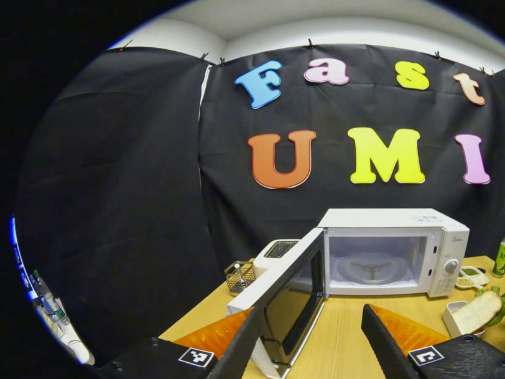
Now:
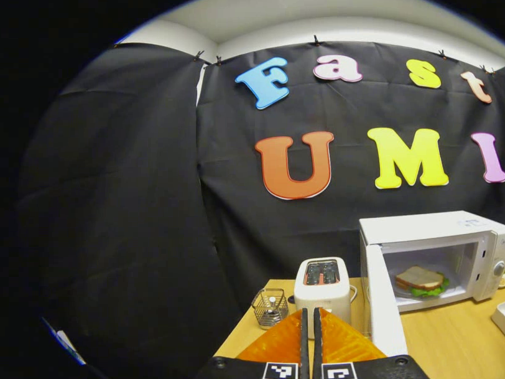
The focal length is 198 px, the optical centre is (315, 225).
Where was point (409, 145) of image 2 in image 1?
[387, 144]
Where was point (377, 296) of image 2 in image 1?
[287, 258]
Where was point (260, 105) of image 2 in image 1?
[254, 105]
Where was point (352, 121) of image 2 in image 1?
[335, 120]
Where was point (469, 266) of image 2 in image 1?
[420, 260]
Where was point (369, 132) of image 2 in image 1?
[349, 132]
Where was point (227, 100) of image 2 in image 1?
[227, 99]
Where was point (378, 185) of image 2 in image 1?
[353, 179]
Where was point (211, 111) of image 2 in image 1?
[213, 109]
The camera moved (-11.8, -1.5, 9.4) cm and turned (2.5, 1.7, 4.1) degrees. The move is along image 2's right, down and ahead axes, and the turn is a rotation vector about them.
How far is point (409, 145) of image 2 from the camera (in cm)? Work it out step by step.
Match in image 1: (387, 144)
Lens distortion: too large to triangulate
Depth ≈ 67.9 cm
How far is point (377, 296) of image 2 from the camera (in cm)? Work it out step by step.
Match in image 1: (287, 258)
Lens distortion: too large to triangulate
Depth ≈ 20.3 cm
